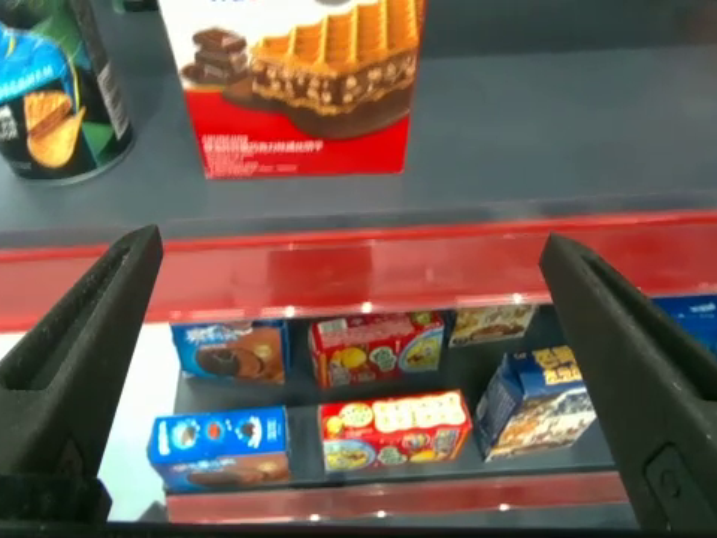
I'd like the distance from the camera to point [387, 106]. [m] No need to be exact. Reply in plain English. From the viewpoint of this photo, point [387, 106] is 0.20 m away.
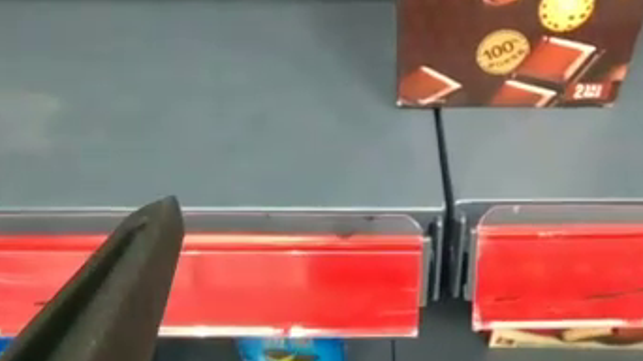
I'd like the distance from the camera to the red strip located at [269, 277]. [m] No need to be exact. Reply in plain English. From the viewpoint of this photo, the red strip located at [269, 277] is 0.21 m away.
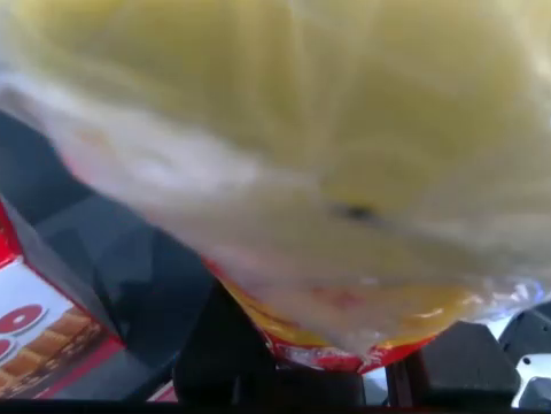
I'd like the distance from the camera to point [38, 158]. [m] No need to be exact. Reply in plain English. From the viewpoint of this photo, point [38, 158] is 0.28 m away.
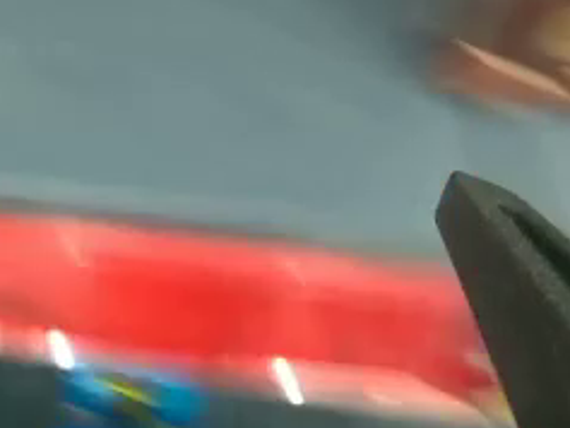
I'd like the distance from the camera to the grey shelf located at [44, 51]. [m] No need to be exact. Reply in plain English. From the viewpoint of this photo, the grey shelf located at [44, 51] is 0.23 m away.
